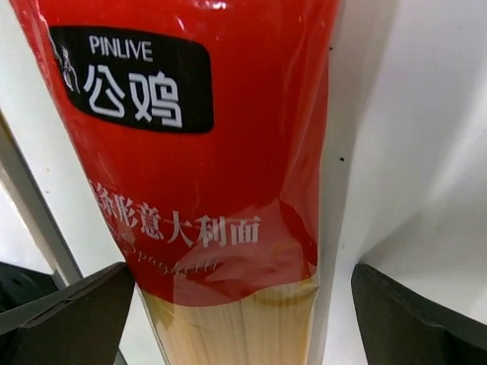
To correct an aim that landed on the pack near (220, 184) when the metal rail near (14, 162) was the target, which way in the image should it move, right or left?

left

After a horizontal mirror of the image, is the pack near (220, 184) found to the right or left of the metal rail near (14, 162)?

left

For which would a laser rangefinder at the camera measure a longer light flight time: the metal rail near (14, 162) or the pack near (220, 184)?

the metal rail

